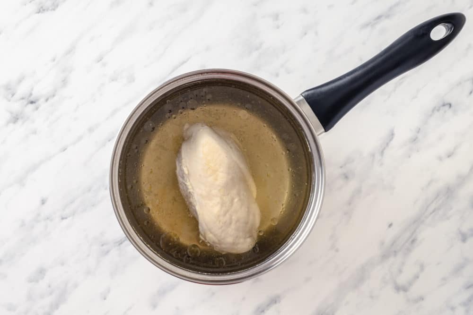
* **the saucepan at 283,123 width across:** 164 mm
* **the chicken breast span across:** 61 mm
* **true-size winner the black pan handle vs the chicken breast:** The black pan handle
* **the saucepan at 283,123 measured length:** 344 mm
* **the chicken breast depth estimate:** 561 mm
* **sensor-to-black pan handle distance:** 532 mm
